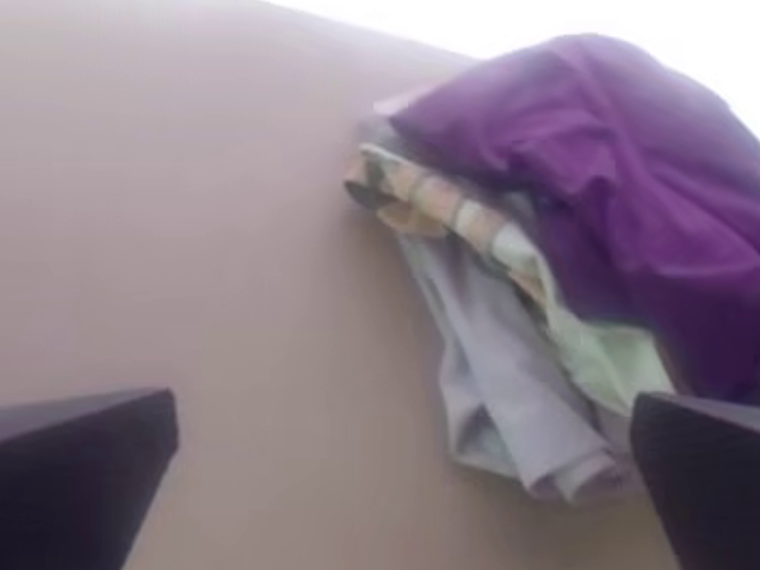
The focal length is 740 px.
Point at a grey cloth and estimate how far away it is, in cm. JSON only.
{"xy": [519, 415], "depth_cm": 36.4}
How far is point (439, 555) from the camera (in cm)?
35.9
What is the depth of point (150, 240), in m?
0.432
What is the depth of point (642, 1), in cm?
76.0
